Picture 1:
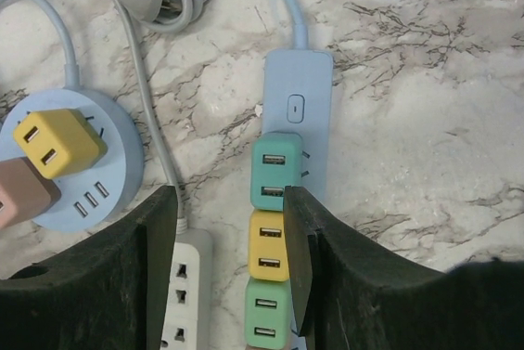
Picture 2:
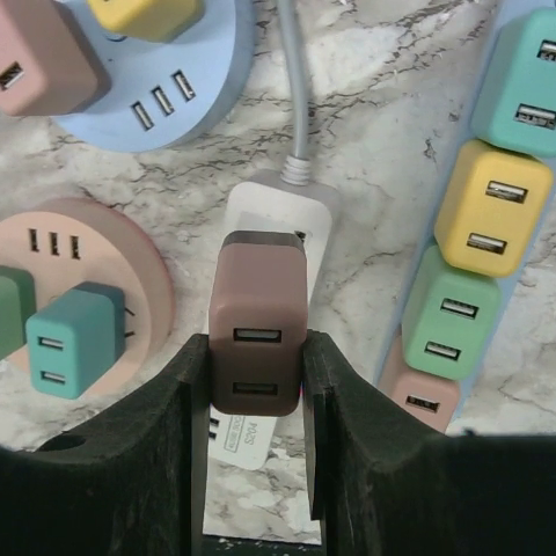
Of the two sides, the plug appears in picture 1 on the left.
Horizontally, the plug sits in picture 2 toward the right.
